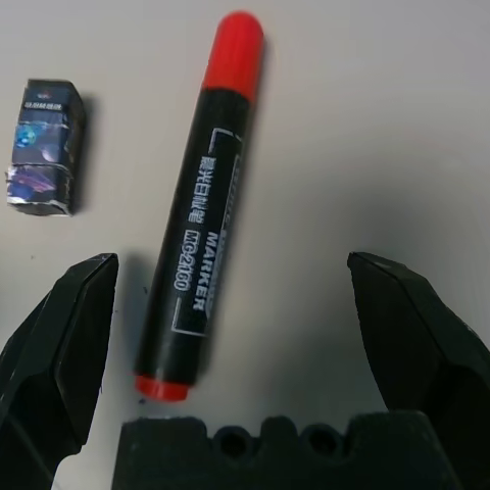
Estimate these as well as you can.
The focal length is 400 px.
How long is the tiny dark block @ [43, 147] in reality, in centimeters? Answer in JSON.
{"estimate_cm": 4}
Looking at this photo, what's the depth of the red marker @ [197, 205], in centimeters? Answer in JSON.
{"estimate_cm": 12}
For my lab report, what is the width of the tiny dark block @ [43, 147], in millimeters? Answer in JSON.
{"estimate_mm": 21}
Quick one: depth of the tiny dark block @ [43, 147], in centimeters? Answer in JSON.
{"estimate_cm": 13}
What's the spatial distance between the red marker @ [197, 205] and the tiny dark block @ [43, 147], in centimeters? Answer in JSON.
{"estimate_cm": 5}
